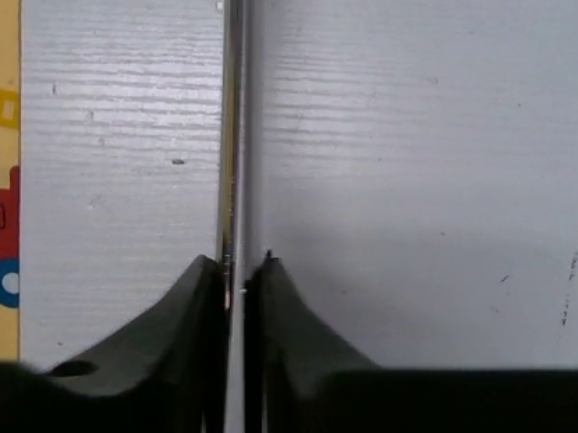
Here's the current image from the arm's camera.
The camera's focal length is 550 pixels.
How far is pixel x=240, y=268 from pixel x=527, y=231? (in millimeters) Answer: About 100 millimeters
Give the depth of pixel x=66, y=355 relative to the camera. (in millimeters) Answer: About 193 millimeters
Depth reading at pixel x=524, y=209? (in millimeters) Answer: About 192 millimeters
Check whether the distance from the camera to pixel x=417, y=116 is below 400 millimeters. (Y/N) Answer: Y
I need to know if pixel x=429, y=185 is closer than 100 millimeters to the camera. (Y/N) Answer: N
